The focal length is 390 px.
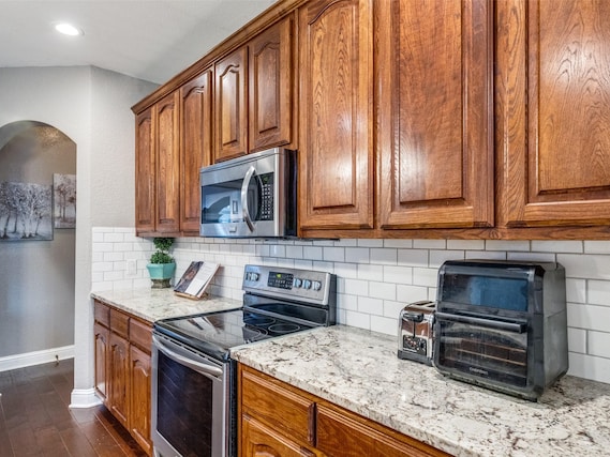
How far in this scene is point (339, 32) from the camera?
149cm

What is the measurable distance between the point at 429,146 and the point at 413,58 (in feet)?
0.99

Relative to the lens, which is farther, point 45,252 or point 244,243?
point 45,252

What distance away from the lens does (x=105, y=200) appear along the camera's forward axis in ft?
9.97

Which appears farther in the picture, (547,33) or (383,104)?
(383,104)

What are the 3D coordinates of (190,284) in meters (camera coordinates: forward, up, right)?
(2.68, -0.38, -0.78)

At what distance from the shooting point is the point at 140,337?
7.23 ft

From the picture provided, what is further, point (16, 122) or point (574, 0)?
point (16, 122)

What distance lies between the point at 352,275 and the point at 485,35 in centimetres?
112

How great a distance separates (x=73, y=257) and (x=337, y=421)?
394cm

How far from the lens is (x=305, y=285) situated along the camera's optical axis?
194 centimetres

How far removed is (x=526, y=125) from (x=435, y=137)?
0.26m

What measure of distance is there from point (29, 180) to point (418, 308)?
403cm

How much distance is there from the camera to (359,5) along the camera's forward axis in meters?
1.42

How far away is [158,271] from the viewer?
308 cm

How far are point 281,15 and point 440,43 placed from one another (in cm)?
86

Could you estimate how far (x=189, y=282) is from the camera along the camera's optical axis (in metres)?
2.72

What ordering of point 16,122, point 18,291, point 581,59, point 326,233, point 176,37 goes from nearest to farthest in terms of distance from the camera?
point 581,59
point 326,233
point 176,37
point 16,122
point 18,291

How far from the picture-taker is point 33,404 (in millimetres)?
2988

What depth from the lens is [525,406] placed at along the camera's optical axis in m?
0.98

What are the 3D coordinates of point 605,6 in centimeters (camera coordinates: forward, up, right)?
(87, 51, 69)

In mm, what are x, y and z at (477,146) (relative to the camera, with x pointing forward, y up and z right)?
(1081, 234, 490)

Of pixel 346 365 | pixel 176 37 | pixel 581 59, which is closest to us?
pixel 581 59
